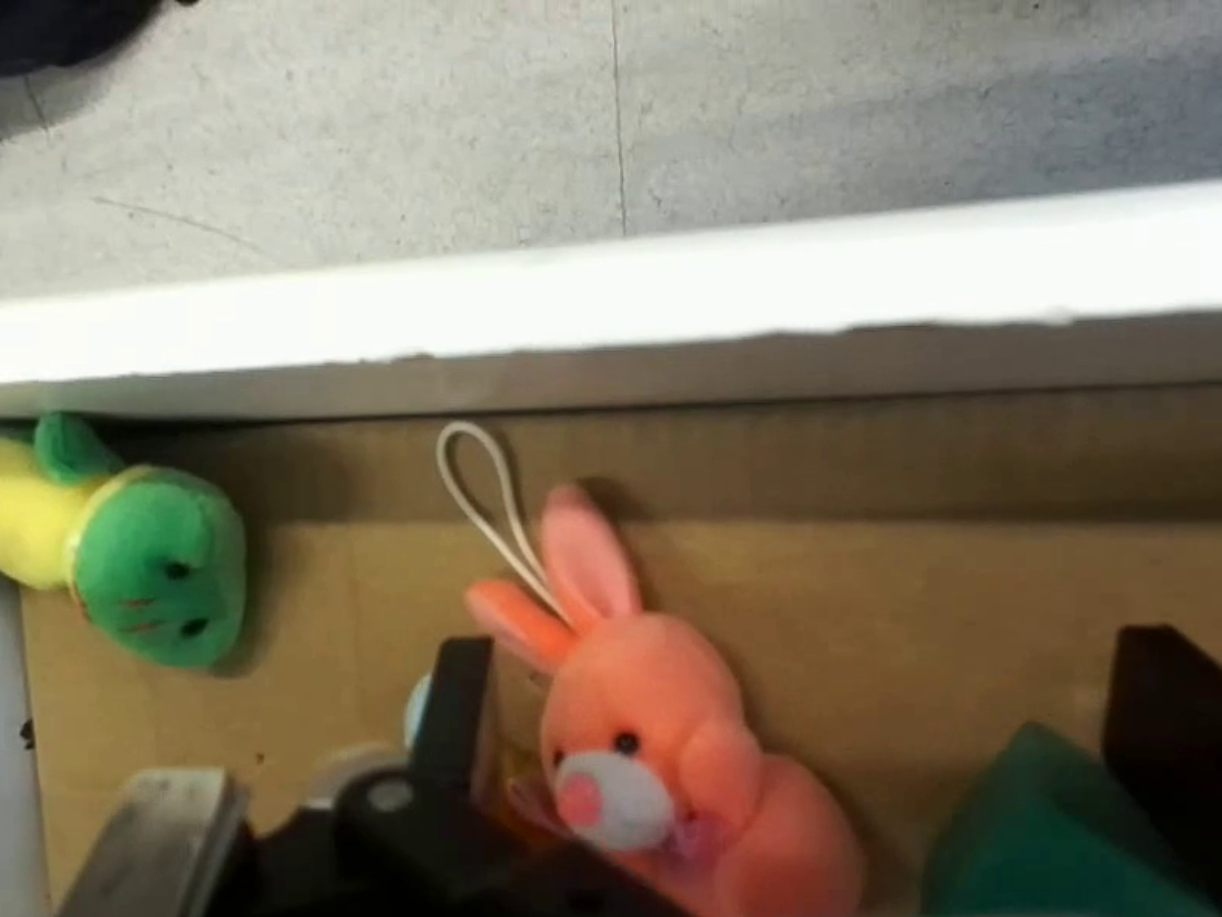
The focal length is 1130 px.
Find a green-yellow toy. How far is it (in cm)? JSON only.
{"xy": [31, 504], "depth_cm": 21.7}
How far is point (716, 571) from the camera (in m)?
0.196
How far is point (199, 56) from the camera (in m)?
0.832
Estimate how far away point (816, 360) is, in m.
0.139
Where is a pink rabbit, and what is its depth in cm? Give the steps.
Position in the image: (702, 812)
Edges: (558, 817), (733, 678)
Size in the image = sqrt((733 - 558)^2 + (817 - 678)^2) = 223 px
True size ≈ 3.6 cm
Depth = focal length * true size / size in the image = 1130 * 3.6 / 223 = 18.2 cm
